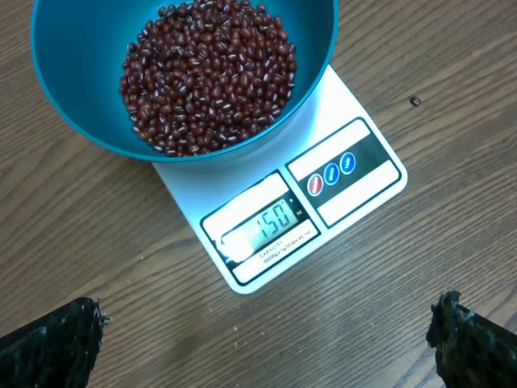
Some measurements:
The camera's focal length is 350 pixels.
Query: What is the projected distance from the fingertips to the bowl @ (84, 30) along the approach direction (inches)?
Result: 6.7in.
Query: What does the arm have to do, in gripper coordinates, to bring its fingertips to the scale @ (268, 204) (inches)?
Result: Left: 0.1in, then down: 1.7in, then forward: 5.9in.
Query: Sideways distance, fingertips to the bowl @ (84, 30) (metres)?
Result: Left: 0.117m.
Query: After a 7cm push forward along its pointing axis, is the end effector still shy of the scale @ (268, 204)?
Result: Yes.
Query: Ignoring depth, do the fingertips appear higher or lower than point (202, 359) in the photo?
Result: Higher.
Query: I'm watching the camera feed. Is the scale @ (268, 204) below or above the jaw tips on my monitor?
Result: Above.
